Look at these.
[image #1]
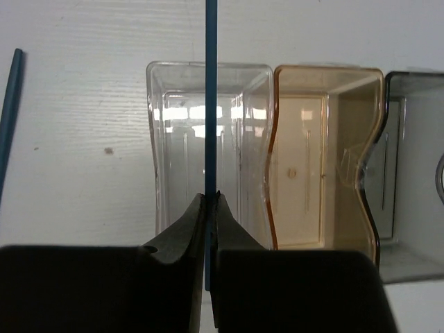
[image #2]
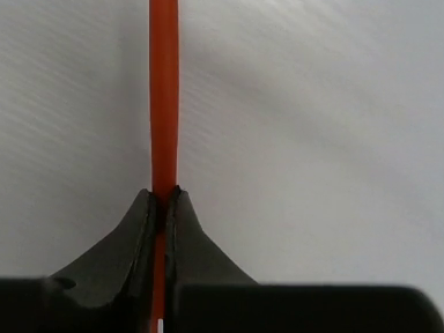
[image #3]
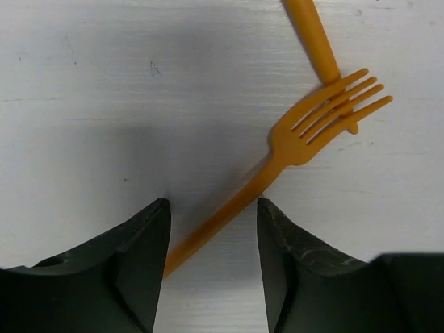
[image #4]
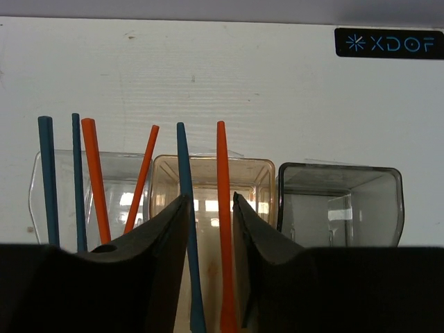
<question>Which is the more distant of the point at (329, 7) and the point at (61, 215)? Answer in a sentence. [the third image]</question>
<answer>From the camera's viewpoint, the farther of the point at (329, 7) and the point at (61, 215) is the point at (61, 215).</answer>
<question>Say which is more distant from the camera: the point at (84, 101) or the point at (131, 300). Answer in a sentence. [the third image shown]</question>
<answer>Between the point at (84, 101) and the point at (131, 300), the one lying at greater depth is the point at (84, 101).</answer>
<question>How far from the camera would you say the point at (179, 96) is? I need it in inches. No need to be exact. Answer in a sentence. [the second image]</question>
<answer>The estimated depth of the point at (179, 96) from the camera is 7 in.</answer>
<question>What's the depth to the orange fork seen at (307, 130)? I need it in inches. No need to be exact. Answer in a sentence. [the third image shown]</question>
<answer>The camera's distance to the orange fork seen at (307, 130) comes out to 5 in.</answer>
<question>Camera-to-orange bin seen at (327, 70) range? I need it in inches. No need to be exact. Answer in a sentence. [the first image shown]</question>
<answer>The orange bin seen at (327, 70) appears at a camera distance of 7 in.</answer>
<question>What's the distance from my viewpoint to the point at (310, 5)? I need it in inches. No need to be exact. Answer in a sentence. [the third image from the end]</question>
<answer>The distance from the camera to the point at (310, 5) is 7 in.</answer>
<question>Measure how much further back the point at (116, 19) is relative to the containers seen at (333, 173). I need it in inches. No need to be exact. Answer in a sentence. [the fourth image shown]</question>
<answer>Subtracting the depth of the containers seen at (333, 173) from that of the point at (116, 19) gives 4 in.</answer>
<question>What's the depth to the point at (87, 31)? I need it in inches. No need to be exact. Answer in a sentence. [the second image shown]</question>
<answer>The range from the camera to the point at (87, 31) is 6 in.</answer>
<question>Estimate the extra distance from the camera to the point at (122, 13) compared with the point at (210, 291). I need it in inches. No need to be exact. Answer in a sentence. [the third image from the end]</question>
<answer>Depth-wise, the point at (122, 13) exceeds the point at (210, 291) by 5 in.</answer>
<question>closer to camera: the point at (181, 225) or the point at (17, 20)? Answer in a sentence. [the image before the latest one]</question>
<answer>Between the point at (181, 225) and the point at (17, 20), the lens is nearest to the point at (17, 20).</answer>
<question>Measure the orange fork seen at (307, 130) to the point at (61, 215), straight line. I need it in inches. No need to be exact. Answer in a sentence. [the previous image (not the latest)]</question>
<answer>From the orange fork seen at (307, 130) to the point at (61, 215) it is 5 in.</answer>
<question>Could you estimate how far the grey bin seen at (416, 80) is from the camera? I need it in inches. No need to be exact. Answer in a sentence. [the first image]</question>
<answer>The grey bin seen at (416, 80) is at a depth of 8 in.</answer>
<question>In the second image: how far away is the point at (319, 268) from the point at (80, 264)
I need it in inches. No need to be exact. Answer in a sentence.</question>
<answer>The distance separating the point at (80, 264) and the point at (319, 268) is roughly 6 in.</answer>
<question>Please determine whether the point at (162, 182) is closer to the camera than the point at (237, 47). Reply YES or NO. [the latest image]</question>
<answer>YES</answer>
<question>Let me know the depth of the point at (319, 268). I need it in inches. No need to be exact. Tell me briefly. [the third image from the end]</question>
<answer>The depth at the point at (319, 268) is 9 in.</answer>
